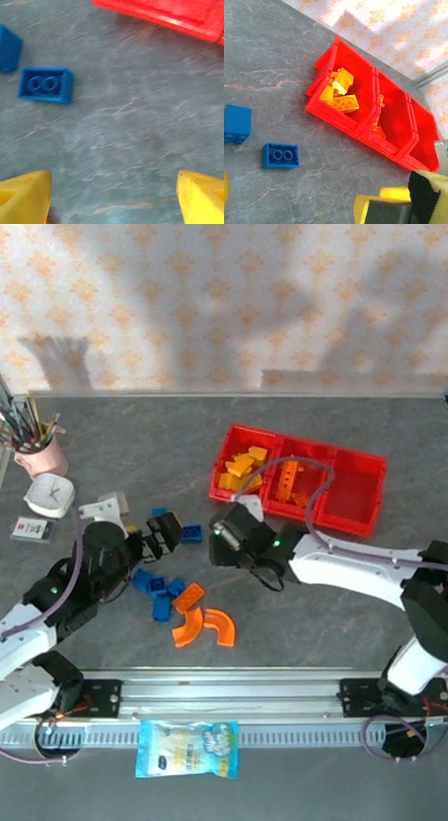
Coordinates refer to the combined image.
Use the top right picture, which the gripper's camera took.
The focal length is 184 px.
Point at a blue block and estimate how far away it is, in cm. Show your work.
Pixel: (236, 123)
Opposite edges: (234, 143), (238, 106)
Apparent size = √((238 - 234)² + (143 - 106)²) = 37 px
Physical size ≈ 5.0 cm
Depth = focal length × physical size / apparent size = 184 × 5.0 / 37 = 24.9 cm
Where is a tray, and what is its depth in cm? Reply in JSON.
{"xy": [332, 116], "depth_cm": 33.1}
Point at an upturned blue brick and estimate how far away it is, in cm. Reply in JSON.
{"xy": [280, 156], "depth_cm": 25.7}
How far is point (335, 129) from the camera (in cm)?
37.5
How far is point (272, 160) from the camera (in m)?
0.253
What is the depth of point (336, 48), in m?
0.363
